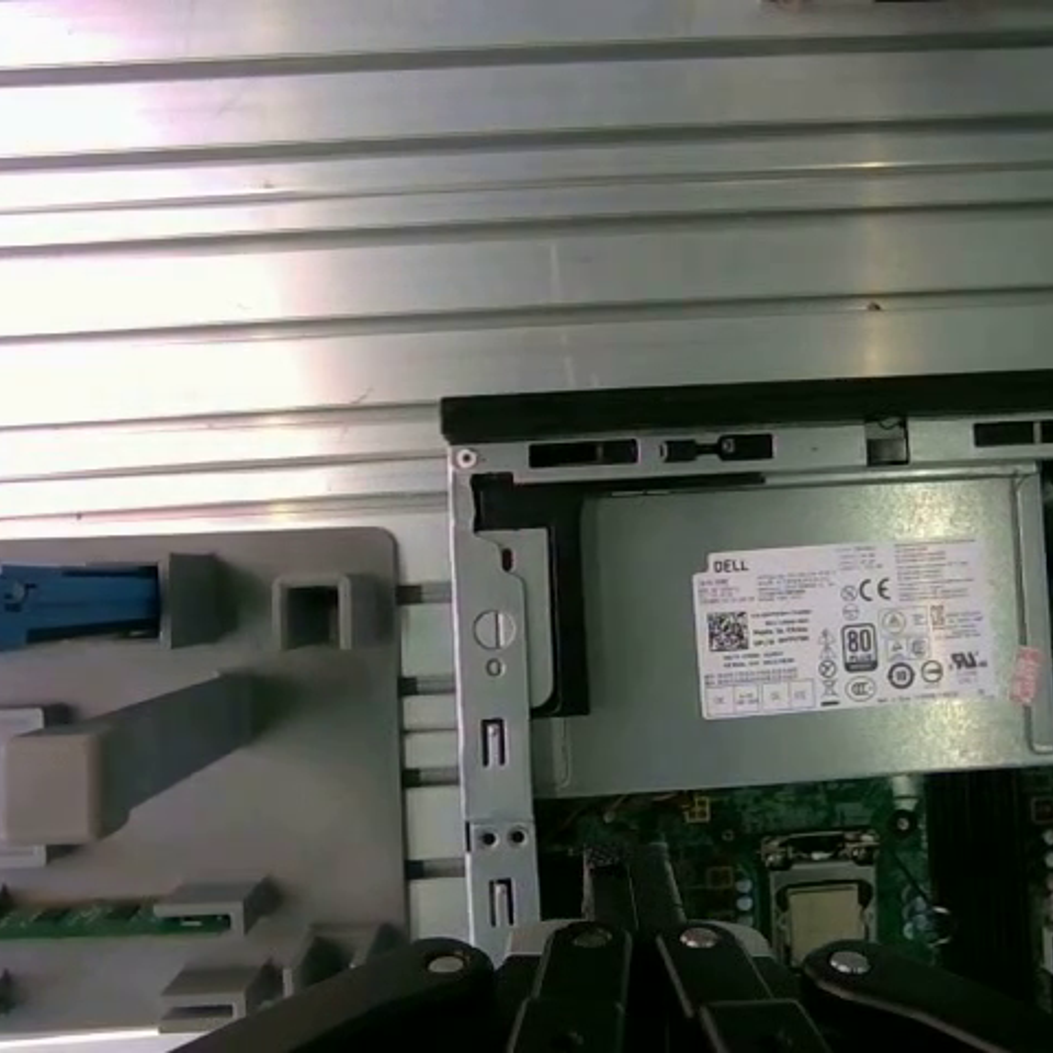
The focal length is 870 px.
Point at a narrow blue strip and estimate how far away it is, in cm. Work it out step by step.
Location: (31, 604)
Endpoints: (26, 568), (30, 644)
Span in pixels = sqrt((30 - 26)^2 + (644 - 568)^2) = 76 px
Real span: about 2.3 cm
Distance = focal length * real span / span in pixels = 870 * 2.3 / 76 = 26.3 cm
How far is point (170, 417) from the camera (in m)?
0.378
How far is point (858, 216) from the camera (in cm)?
38.8
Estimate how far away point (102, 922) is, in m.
0.345
